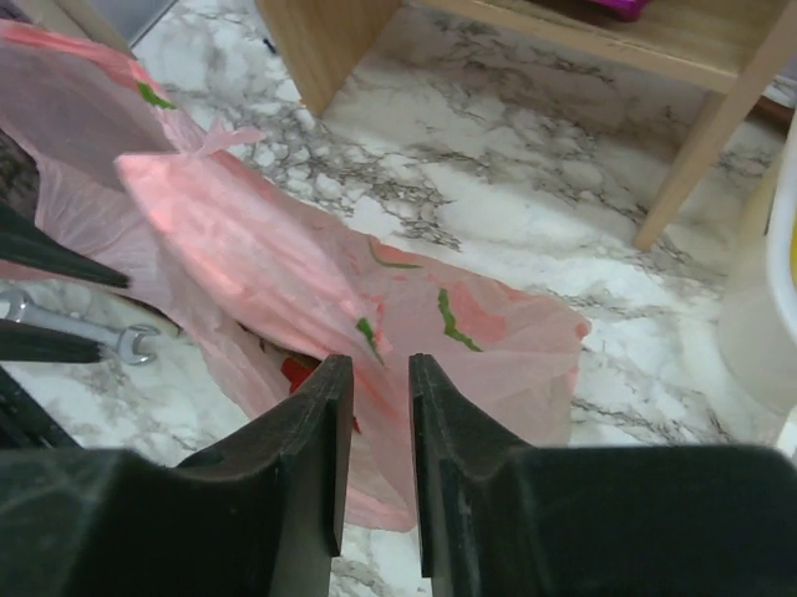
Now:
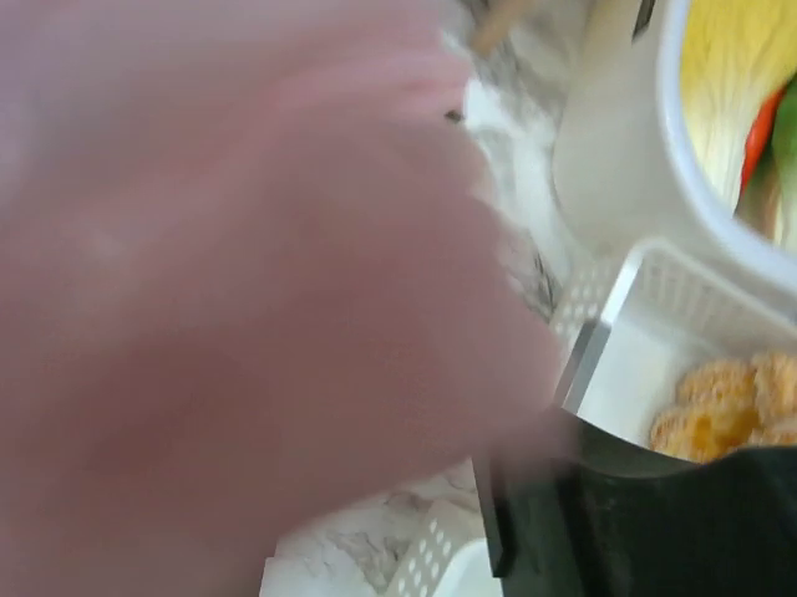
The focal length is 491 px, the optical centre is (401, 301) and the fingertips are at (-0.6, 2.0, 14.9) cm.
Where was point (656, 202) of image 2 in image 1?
out of view
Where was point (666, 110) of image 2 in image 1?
[780, 298]
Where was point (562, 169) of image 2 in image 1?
[726, 339]
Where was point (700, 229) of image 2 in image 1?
out of view
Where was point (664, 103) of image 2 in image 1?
[777, 290]
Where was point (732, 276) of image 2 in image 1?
out of view
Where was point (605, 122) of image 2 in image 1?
[750, 300]
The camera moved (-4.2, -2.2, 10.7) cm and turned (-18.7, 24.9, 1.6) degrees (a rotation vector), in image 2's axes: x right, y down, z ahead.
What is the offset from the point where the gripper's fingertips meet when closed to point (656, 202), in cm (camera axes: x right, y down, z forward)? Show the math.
Match in image 1: out of view, so can't triangulate
Estimated depth ~ 26.7 cm
Right of the camera ~ 14.0 cm
Down from the camera ~ -5.5 cm
From the fingertips = (right, down, depth) - fingertips = (14.0, -5.5, 26.7) - (-0.6, 2.0, 14.9) = (14.6, -7.5, 11.8) cm
If I closed now, would that point be between the fingertips? no
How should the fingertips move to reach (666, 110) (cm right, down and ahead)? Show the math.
Match in image 1: (780, 298)
Lens distortion: small
Corrected for the turn = (780, 298) rotated by (18.7, -24.9, -1.6) degrees = (520, 140)
Shift in x = 520 - 666 = -146 px
Pixels from centre = 520 - 401 = 119 px
Depth = (focal length * move right - pixels from centre * move ahead) / shift = (491 * (-4.2) - 119 * 10.7) / (-146) = (-2062.2 - 1273.3) / (-146) = -3335.5 / (-146) = 22.8 cm
Right of the camera ~ 12.5 cm
Down from the camera ~ -9.0 cm
From the fingertips = (right, down, depth) - fingertips = (12.5, -9.0, 22.8) - (-0.6, 2.0, 14.9) = (13.1, -11.0, 7.9) cm
If I closed now, would that point be between the fingertips? no
